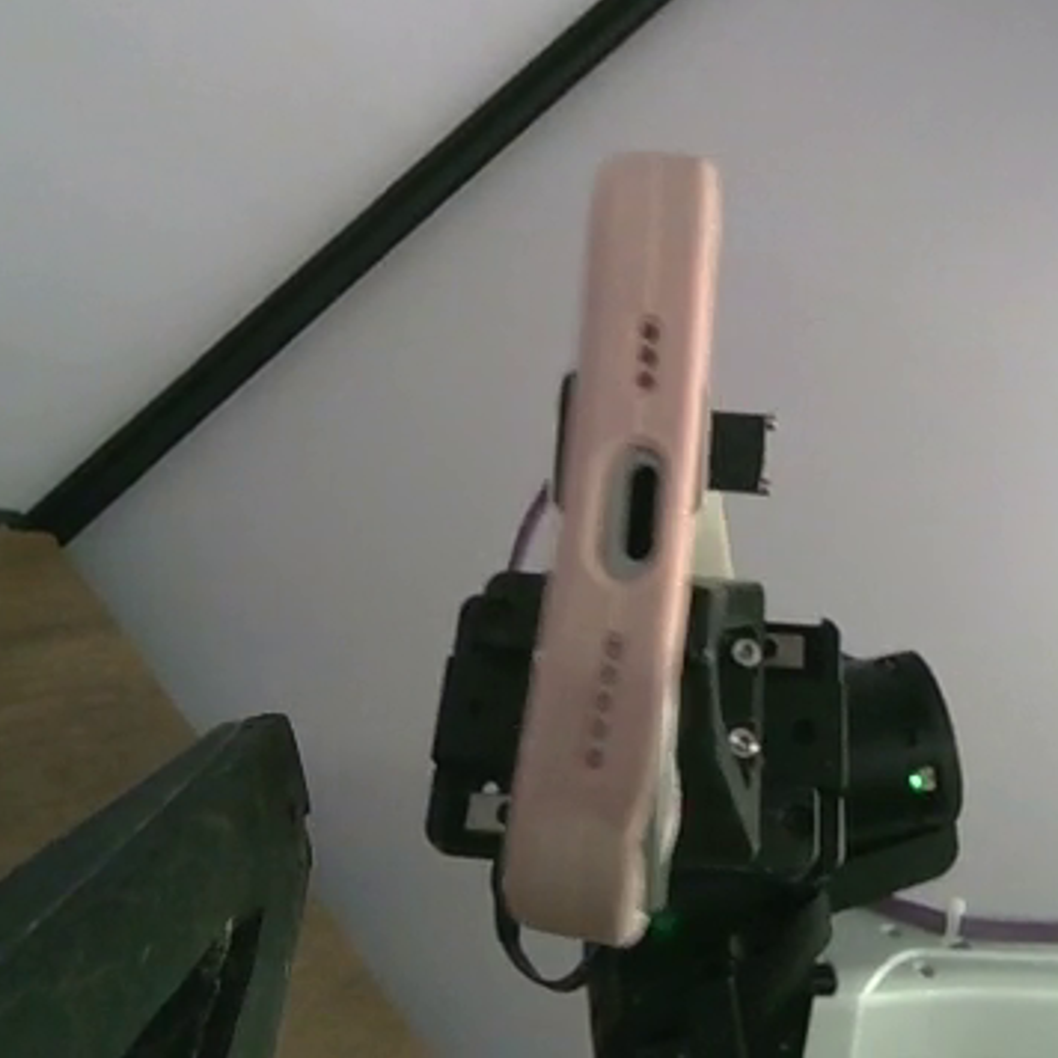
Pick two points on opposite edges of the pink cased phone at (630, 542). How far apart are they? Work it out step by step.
Actual size ~ 7.0 cm
Endpoints: (575, 936), (684, 159)
Size in the image = sqrt((684 - 575)**2 + (936 - 159)**2) = 785 px
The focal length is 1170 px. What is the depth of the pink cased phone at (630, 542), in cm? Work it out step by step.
Depth = focal length * actual size / size in the image = 1170 * 7.0 / 785 = 10.4 cm
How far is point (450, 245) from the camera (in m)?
0.925
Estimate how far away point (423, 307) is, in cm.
91.7
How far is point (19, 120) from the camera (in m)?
0.596
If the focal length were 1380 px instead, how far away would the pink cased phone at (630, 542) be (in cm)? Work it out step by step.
Depth = focal length * actual size / size in the image = 1380 * 7.0 / 785 = 12.3 cm
